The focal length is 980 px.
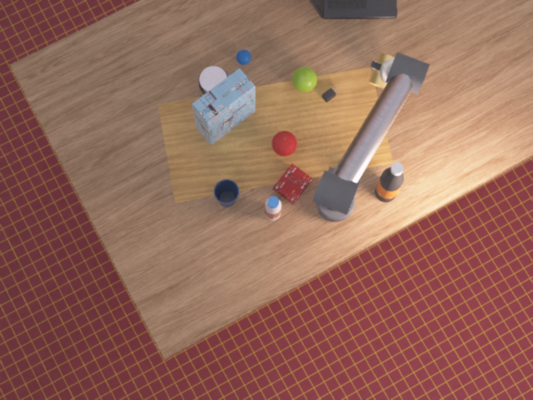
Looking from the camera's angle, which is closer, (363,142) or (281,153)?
(363,142)

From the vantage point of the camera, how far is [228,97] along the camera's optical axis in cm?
253.0

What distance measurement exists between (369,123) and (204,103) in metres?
0.451

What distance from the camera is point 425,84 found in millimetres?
2754

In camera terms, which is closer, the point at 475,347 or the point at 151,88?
the point at 151,88

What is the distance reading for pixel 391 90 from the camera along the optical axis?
237.9 cm

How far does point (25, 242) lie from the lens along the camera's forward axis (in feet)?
10.991

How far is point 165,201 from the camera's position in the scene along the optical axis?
2661 millimetres

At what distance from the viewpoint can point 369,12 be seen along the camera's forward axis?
2.796 meters

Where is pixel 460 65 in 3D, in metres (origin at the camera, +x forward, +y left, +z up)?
(2.770, -0.548, 0.381)

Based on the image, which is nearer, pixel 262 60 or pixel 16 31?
pixel 262 60

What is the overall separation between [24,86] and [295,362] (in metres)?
1.265

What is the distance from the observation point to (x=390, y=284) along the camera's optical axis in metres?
3.327

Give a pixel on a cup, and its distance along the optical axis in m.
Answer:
[226,192], 2.664 m

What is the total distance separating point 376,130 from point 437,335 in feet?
3.870

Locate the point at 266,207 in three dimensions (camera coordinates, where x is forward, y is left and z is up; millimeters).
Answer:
(2570, 1, -19)

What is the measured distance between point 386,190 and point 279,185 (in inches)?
11.49

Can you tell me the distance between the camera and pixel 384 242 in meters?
3.363
